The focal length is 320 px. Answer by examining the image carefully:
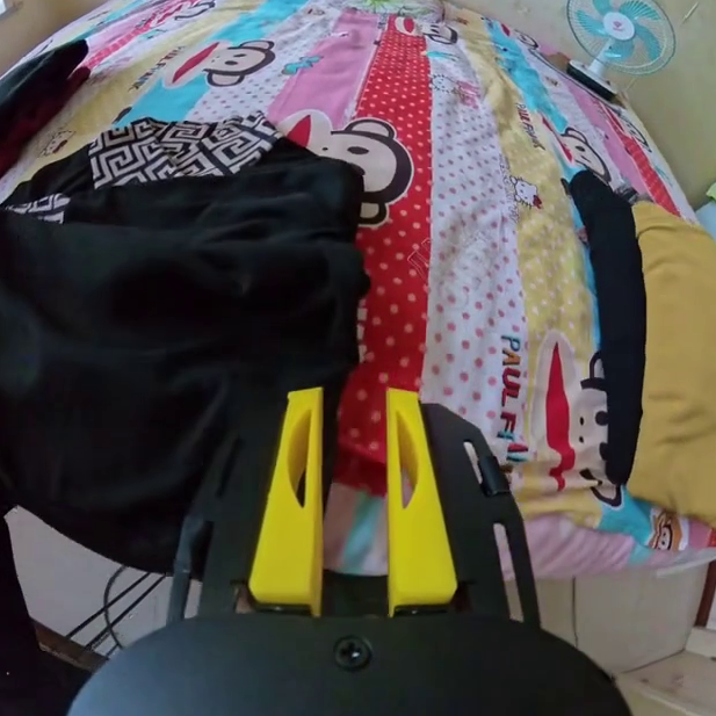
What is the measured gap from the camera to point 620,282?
0.291 m

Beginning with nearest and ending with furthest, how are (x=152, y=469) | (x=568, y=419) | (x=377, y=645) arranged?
(x=377, y=645), (x=152, y=469), (x=568, y=419)

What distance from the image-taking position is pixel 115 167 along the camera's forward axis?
0.870 ft

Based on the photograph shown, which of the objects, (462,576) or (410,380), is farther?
(410,380)

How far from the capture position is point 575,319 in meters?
0.315

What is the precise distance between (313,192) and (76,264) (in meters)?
0.202

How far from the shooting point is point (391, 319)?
10.17 inches

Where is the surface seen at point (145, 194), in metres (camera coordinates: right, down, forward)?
(-0.203, -0.166, 0.259)

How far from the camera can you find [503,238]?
0.335 metres

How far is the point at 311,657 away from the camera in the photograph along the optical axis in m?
0.037

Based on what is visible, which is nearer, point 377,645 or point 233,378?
point 377,645

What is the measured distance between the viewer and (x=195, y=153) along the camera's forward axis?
0.293 meters

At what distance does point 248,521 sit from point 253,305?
16.3cm

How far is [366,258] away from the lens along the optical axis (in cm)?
27.9

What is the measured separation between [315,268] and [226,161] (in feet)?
0.651

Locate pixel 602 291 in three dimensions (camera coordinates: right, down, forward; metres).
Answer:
(0.286, -0.086, 0.318)

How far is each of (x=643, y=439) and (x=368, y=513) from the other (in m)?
0.272

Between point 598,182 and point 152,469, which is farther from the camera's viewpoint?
point 598,182

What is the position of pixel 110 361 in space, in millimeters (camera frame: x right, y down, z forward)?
(-168, -3, 184)

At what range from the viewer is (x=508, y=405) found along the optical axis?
0.256 m

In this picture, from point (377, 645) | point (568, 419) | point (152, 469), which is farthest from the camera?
point (568, 419)

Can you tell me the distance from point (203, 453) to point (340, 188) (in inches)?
9.18

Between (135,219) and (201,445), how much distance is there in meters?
0.222
